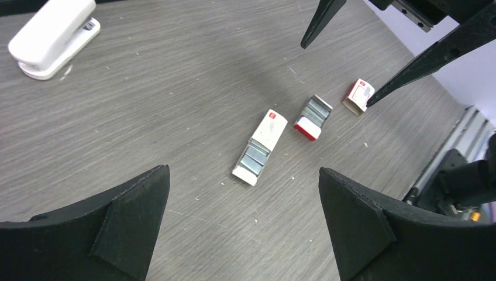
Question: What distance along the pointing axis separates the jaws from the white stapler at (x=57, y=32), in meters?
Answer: About 0.166 meters.

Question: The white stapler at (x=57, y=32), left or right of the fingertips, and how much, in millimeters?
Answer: 191 millimeters to the left.

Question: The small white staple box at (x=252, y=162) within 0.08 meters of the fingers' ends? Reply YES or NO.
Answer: NO.

